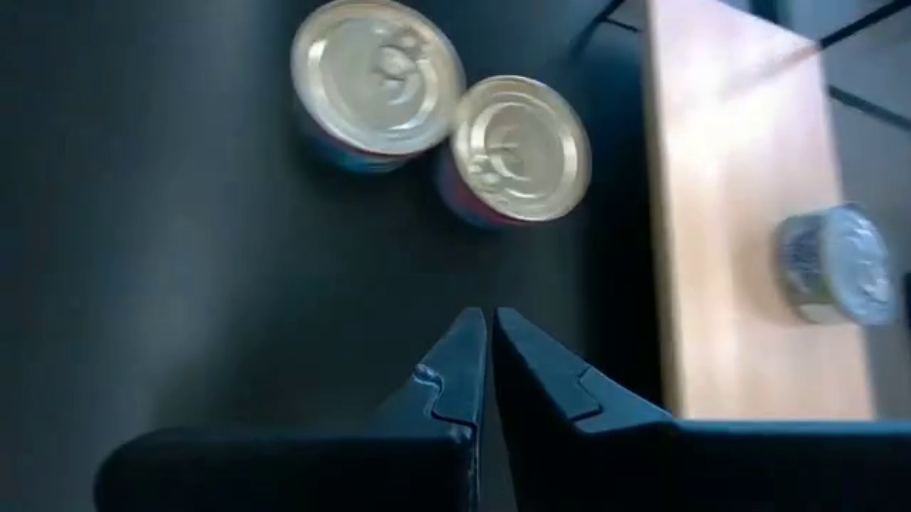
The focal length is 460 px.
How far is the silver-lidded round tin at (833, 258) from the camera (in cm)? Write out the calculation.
Actual size ≈ 7.6 cm
Endpoints: (825, 209), (843, 320)
Apparent size = √((843 - 825)² + (320 - 209)²) = 112 px
Distance from the camera = focal length × actual size / apparent size = 460 × 7.6 / 112 = 31.2 cm
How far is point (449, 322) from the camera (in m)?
0.284
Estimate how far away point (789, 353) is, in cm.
33.3
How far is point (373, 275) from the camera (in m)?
0.271
